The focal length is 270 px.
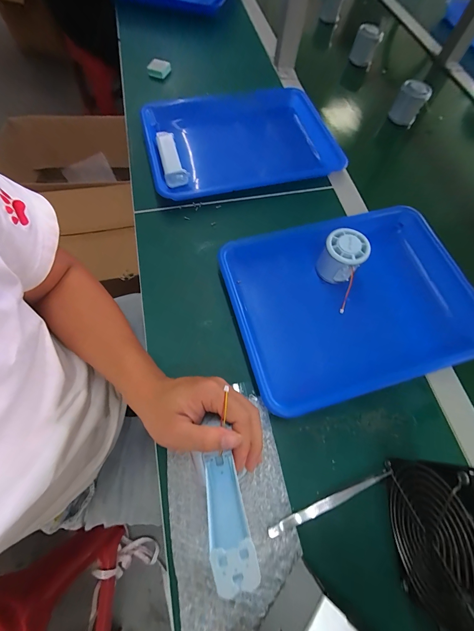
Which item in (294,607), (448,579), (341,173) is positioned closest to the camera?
(448,579)

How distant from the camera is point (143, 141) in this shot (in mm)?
499

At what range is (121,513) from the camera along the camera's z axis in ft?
1.385

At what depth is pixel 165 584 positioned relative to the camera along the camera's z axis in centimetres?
82.8

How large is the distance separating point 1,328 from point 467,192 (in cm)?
102.3

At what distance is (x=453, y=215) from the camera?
2.661 ft

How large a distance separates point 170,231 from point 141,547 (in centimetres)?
96.1

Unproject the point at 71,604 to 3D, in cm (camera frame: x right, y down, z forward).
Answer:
(-49.8, 87.4, 81.6)

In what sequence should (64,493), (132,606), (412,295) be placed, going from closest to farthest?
(64,493) < (412,295) < (132,606)

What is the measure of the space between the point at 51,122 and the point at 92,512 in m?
1.392

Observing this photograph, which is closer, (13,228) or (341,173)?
(13,228)

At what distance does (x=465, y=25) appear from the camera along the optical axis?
23.77 inches

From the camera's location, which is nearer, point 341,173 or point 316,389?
point 316,389

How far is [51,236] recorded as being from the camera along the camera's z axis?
12.07 inches

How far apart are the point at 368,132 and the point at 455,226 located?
1.432 ft

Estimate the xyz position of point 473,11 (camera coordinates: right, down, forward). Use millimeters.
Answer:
(506, -649, 577)

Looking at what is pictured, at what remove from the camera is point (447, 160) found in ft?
2.212

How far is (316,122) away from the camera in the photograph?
21.93 inches

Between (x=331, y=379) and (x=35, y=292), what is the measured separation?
0.372 m

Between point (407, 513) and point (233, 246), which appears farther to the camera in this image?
point (233, 246)

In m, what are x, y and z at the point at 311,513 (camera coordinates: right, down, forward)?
(0.079, 0.209, 0.286)

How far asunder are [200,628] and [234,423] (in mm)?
192

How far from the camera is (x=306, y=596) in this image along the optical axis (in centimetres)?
24.8
